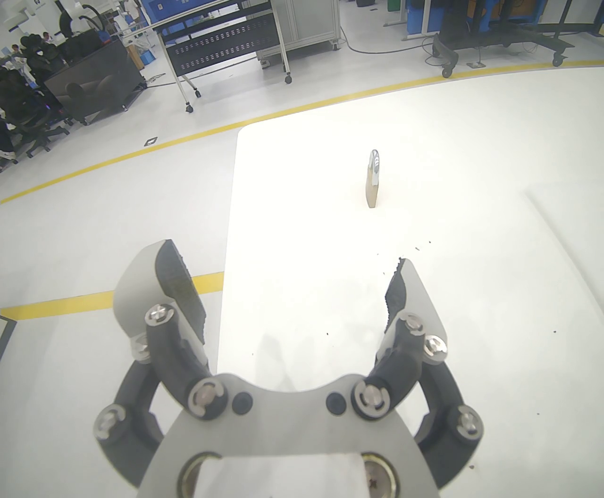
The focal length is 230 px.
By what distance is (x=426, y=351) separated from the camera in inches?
3.07

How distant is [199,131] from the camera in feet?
7.062

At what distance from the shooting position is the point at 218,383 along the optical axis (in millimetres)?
64

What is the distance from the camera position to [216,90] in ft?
8.721

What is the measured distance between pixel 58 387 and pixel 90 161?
2.419m

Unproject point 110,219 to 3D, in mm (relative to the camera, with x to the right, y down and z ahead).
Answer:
(-1416, -232, 1690)

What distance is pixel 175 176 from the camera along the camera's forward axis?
71.07 inches

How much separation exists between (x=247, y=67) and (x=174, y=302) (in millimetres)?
3760

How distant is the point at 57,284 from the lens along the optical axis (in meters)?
1.425

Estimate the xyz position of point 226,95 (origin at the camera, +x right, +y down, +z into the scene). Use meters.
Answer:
(-0.758, -1.744, 2.507)

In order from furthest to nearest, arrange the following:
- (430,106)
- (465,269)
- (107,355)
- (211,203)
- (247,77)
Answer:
1. (247,77)
2. (211,203)
3. (107,355)
4. (430,106)
5. (465,269)

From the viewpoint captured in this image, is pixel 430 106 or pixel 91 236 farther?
pixel 91 236

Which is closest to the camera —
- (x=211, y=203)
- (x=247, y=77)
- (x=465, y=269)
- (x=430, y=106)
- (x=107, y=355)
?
(x=465, y=269)

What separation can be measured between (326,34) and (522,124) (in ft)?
10.454

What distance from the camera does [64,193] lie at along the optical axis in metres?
2.136

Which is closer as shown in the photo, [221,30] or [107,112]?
[221,30]

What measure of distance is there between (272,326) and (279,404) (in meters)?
0.194

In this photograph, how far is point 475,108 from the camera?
1.186 feet

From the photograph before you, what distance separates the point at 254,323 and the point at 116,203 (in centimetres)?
211.9

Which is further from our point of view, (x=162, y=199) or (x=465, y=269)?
(x=162, y=199)

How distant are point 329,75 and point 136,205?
7.230ft

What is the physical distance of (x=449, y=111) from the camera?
1.217ft

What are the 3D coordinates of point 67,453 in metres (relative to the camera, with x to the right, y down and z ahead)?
(-0.994, 0.901, 0.853)
